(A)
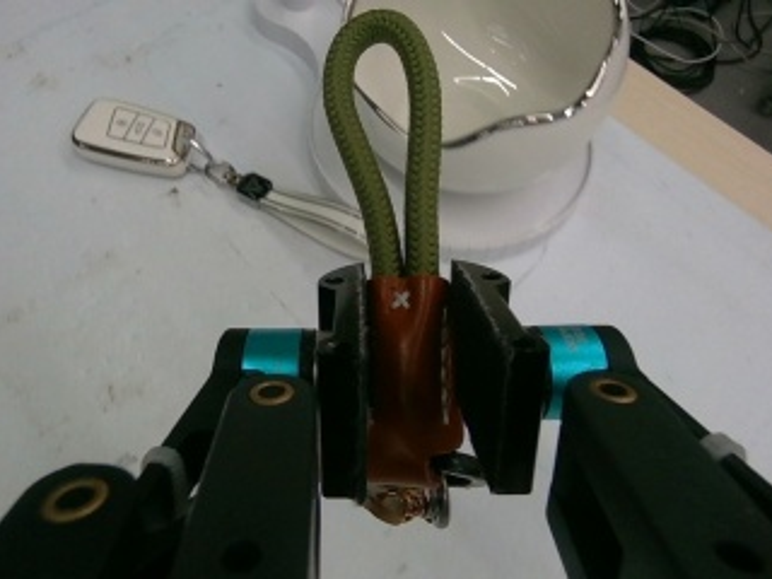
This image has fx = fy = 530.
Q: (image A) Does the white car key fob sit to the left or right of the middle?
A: left
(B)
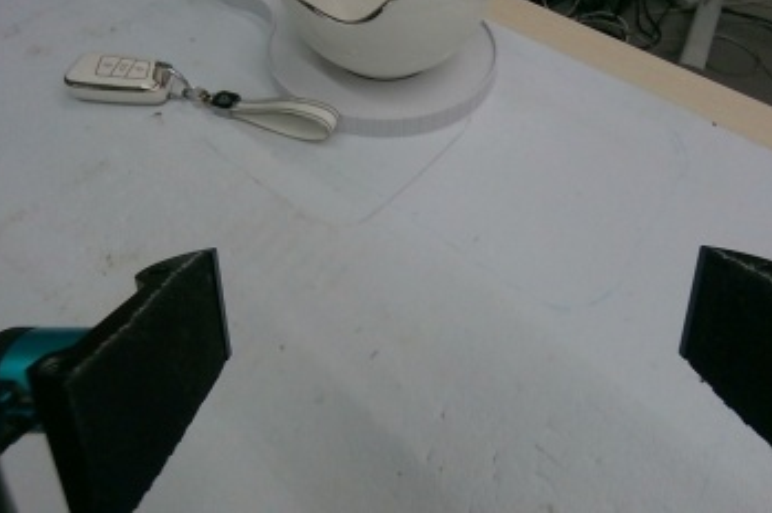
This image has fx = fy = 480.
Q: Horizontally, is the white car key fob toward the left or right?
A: left
